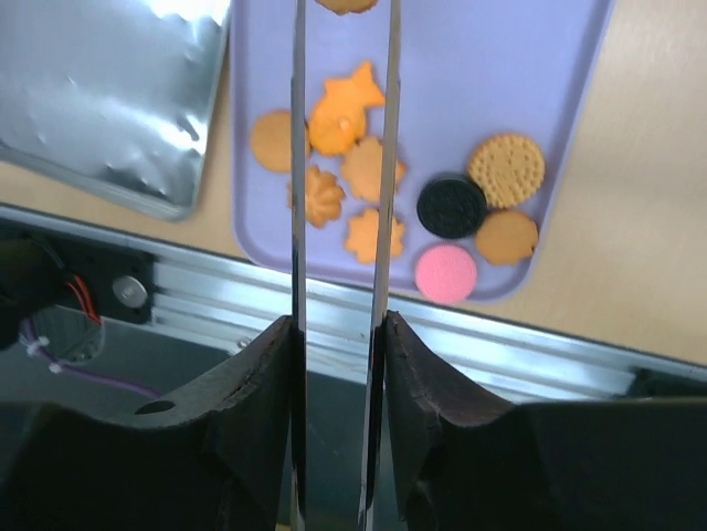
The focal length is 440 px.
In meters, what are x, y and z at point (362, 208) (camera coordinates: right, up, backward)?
(0.005, 0.043, -0.313)

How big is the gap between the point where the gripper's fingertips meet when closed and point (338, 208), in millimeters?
175

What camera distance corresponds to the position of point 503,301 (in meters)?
0.33

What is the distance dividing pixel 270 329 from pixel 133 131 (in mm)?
261

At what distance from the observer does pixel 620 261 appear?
30.7cm

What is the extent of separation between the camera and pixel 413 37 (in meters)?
0.27

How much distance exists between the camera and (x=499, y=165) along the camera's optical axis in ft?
0.92

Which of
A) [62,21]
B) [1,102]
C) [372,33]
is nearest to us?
[372,33]

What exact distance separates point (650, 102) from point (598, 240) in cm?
9.1

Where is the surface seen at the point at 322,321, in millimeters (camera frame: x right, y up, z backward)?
(-28, -44, -364)

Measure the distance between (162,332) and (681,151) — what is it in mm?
418

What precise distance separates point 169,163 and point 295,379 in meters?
0.25

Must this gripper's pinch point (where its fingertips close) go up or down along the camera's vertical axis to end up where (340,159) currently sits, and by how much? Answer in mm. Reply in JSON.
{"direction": "up", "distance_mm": 95}

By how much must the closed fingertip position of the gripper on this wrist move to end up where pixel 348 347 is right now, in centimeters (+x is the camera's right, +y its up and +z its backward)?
(-0.1, -4.8, -22.1)

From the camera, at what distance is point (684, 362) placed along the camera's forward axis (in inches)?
13.10

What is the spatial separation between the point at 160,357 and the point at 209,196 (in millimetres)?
169

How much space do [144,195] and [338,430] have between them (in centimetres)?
26.4

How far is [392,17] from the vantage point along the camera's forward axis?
26.1 cm

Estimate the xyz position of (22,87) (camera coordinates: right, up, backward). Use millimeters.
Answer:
(-245, 133, -317)

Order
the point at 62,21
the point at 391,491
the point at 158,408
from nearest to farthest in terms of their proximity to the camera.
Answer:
the point at 158,408
the point at 62,21
the point at 391,491

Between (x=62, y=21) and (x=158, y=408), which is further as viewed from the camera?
(x=62, y=21)

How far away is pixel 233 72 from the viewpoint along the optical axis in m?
0.29

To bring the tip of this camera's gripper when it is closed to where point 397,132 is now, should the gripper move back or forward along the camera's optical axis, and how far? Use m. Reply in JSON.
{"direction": "forward", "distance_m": 0.139}

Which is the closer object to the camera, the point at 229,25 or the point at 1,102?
the point at 229,25

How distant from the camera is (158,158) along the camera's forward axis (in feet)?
1.06

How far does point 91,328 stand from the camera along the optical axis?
40.0 centimetres
